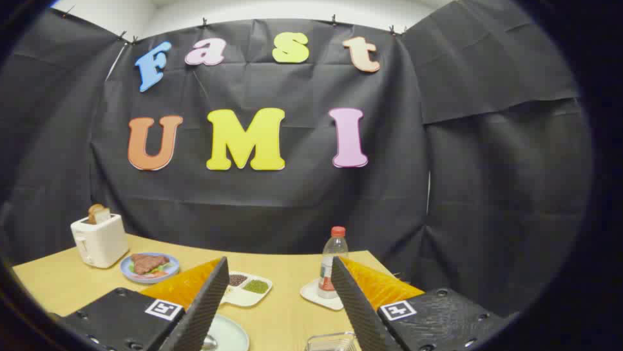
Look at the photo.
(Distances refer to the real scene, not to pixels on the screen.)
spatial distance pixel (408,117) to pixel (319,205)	652 mm
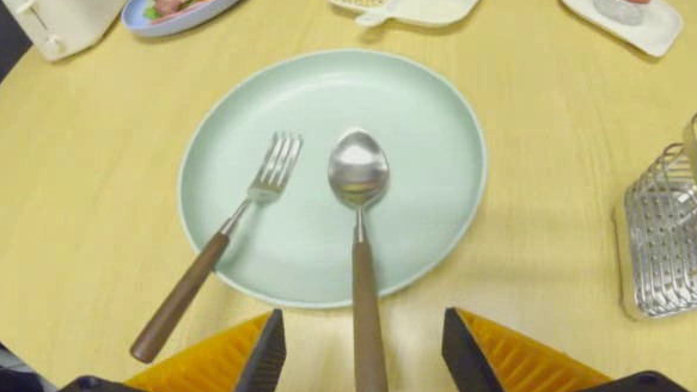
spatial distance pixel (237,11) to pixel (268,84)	200 mm
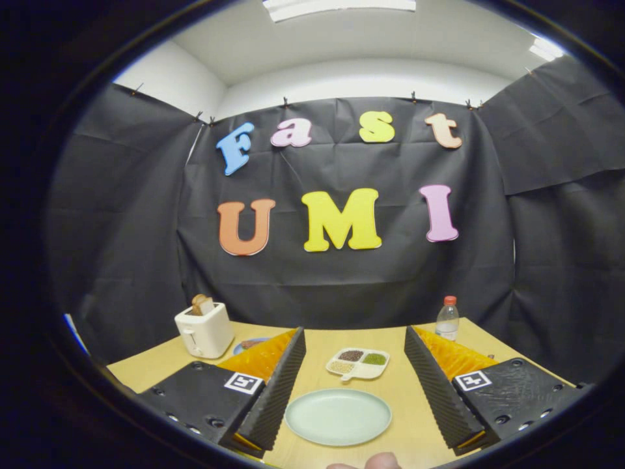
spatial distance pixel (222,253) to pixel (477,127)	1648 mm
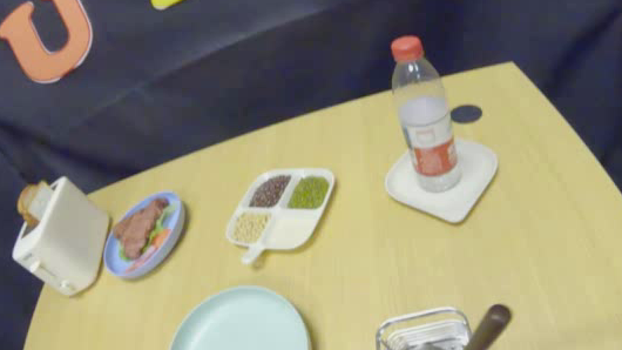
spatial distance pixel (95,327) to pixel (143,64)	664 mm
